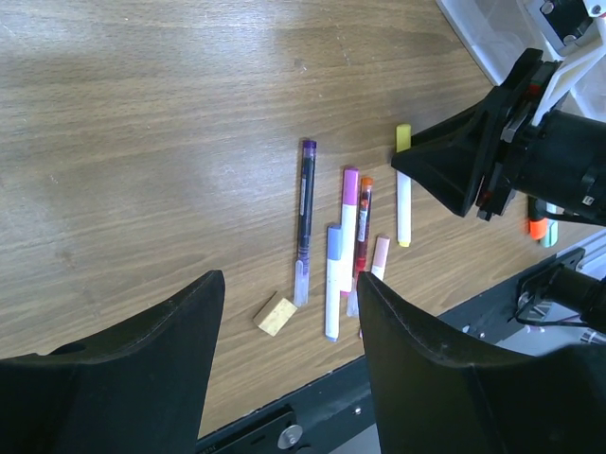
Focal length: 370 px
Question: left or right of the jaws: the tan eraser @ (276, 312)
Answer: left

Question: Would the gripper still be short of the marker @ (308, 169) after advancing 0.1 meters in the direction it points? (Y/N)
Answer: Y

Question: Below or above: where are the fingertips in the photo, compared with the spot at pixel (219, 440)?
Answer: above

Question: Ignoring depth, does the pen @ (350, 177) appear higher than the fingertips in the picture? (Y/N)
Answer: Y

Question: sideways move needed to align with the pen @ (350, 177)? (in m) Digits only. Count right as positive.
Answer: +0.044

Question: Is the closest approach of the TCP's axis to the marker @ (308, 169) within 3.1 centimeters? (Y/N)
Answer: N

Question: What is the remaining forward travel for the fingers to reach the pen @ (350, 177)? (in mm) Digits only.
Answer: 151

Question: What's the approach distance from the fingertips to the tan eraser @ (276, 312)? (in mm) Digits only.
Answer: 67

